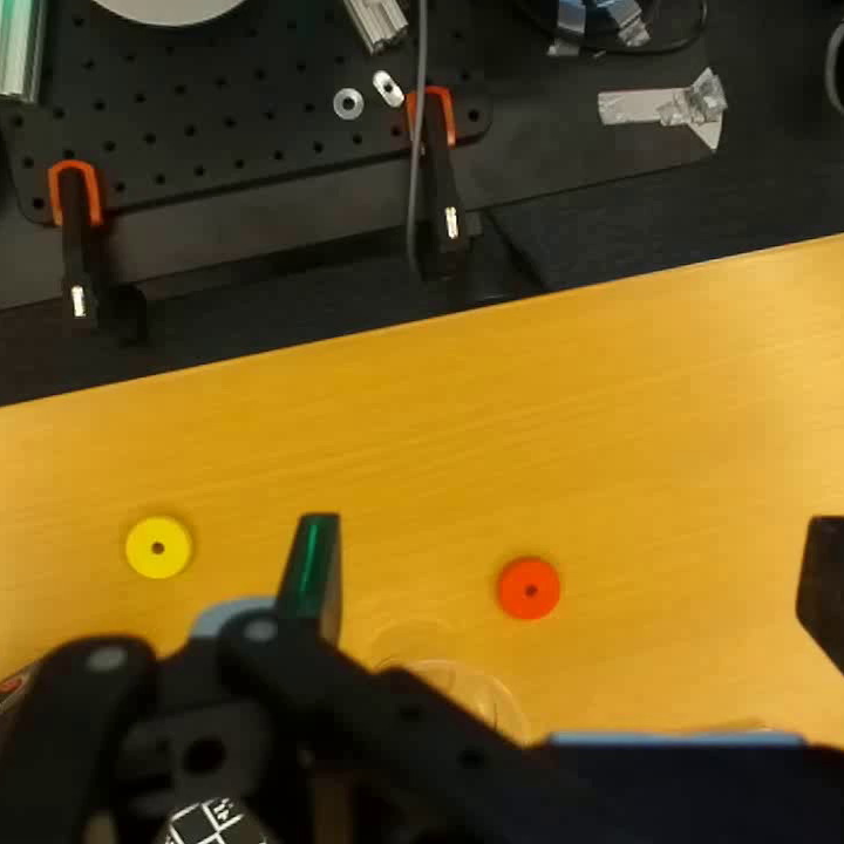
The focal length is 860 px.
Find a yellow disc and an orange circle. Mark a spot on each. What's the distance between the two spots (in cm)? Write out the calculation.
Yellow disc: at (161, 546), depth ≈ 49.9 cm
Orange circle: at (526, 582), depth ≈ 51.1 cm
Gap across the image ≈ 21.5 cm
Depth gap = 51.1 - 49.9 = 1.2 cm
Total distance = √(gap across the image² + depth gap²) = √(21.5² + 1.2²) = 21.5 cm
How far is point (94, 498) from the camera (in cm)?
49.5
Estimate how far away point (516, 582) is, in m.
0.51
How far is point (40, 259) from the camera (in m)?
0.55
